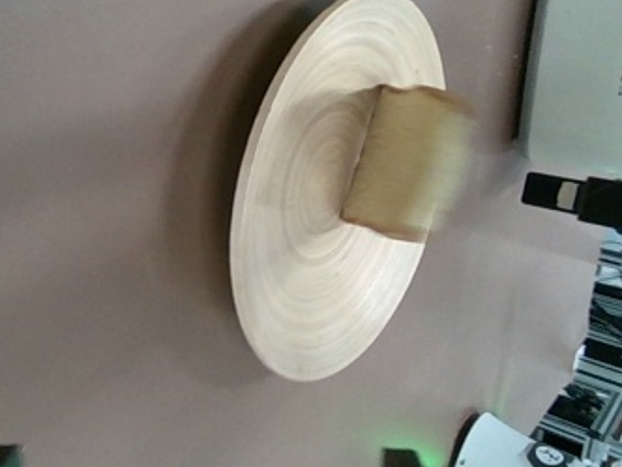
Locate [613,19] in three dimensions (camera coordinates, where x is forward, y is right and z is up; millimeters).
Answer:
(845, 339, 241)

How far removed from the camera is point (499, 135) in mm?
920

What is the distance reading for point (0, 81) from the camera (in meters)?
0.332

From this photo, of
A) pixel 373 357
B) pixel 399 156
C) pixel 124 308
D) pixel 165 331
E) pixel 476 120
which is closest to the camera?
pixel 124 308

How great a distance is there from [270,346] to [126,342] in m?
0.115

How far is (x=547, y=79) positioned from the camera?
0.908 m

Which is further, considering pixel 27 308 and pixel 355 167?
pixel 355 167

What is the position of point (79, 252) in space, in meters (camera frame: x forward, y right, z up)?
(0.398, -0.130, -0.010)

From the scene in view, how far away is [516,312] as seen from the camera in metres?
1.183

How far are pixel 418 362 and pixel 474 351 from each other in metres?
0.203

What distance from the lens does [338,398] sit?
2.368 ft

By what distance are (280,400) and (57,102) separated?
0.354 m

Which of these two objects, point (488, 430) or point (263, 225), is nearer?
point (263, 225)

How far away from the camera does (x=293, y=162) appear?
0.510 meters

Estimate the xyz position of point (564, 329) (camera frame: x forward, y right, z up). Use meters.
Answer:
(1.524, 0.511, -0.193)

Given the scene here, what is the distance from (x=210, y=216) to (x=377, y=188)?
5.59 inches

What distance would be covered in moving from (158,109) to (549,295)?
106.4 centimetres

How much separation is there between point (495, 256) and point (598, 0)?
349mm

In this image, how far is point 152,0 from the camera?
1.308 ft

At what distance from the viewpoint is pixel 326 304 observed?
1.974 feet

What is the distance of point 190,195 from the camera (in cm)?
46.6

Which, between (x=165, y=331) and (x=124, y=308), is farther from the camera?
(x=165, y=331)

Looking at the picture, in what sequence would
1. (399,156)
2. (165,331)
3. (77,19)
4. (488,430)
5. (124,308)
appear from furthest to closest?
(488,430), (399,156), (165,331), (124,308), (77,19)
